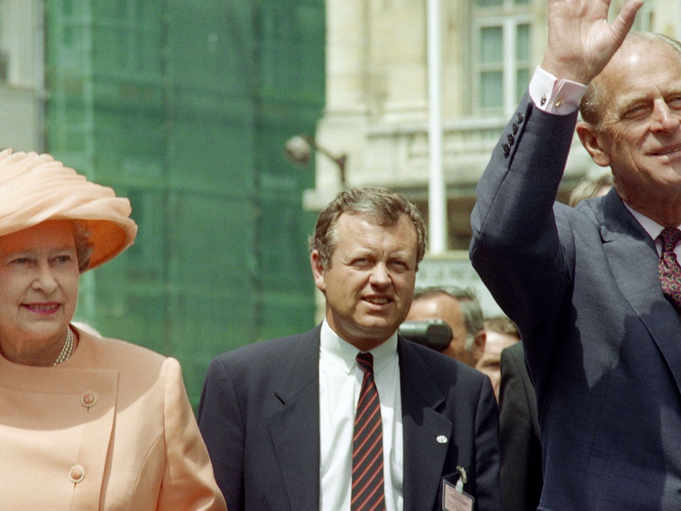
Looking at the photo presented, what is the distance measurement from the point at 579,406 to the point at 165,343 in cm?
4588

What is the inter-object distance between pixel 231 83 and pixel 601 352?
48.4 m

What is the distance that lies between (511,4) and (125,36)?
11.1 m

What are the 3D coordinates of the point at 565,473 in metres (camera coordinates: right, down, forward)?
(0.49, 0.48, 7.05)

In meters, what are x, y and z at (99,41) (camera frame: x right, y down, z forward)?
(-4.01, -3.56, 53.78)

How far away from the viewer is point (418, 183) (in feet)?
135

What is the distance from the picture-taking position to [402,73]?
4294cm

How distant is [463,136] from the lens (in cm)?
4230

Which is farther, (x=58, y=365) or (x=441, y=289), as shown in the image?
(x=441, y=289)

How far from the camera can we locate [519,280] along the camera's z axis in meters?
6.82

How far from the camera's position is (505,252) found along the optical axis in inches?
264

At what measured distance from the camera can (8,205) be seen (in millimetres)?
7363

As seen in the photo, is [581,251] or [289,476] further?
[289,476]

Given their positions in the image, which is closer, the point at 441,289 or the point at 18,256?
the point at 18,256

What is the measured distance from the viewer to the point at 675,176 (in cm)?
712

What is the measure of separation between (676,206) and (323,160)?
37.7 metres

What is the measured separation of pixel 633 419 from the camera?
6.97 m

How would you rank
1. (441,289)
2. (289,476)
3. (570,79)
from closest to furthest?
(570,79), (289,476), (441,289)

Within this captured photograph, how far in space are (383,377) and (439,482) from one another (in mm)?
623

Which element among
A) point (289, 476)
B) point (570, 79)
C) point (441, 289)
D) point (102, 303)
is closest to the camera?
point (570, 79)

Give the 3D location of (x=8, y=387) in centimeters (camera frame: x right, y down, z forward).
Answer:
(-78, 31, 755)

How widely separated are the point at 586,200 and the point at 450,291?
6.24 m

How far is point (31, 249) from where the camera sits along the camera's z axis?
297 inches
